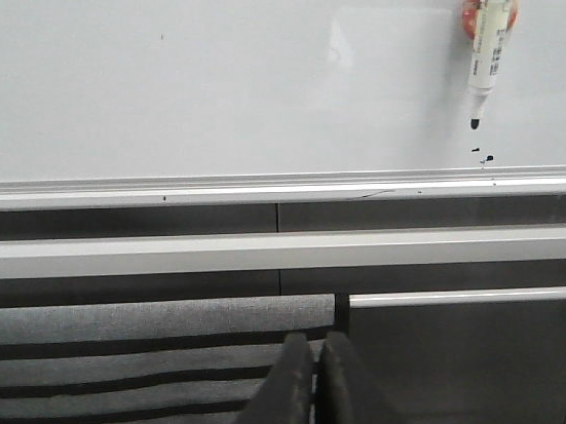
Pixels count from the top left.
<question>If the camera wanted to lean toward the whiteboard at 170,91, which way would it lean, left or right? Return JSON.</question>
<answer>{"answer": "left"}</answer>
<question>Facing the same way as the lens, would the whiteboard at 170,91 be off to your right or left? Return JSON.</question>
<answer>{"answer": "left"}</answer>
